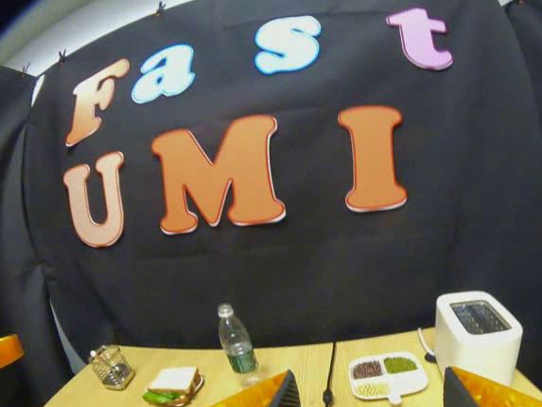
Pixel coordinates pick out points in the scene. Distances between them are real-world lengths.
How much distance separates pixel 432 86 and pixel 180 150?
2.437 ft

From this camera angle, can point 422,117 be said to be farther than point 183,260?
No

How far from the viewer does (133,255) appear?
2.861 feet

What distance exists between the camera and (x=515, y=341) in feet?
0.98

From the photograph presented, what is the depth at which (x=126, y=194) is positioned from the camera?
0.86 meters

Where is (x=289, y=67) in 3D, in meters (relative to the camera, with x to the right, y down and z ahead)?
(0.023, -0.437, 0.789)

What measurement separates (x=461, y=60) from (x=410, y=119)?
32.0cm

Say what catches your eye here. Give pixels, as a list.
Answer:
- black cable [329,373]

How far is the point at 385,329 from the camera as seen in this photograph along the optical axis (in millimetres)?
773

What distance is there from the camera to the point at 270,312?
0.83 m

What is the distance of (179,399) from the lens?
0.51 metres

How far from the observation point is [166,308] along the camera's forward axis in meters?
0.87

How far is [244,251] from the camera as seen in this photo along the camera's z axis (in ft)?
2.72

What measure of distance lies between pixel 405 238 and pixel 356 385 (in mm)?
463

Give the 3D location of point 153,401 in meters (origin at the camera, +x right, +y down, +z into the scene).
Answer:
(-0.321, 0.478, 0.523)

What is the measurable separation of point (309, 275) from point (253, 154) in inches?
15.76
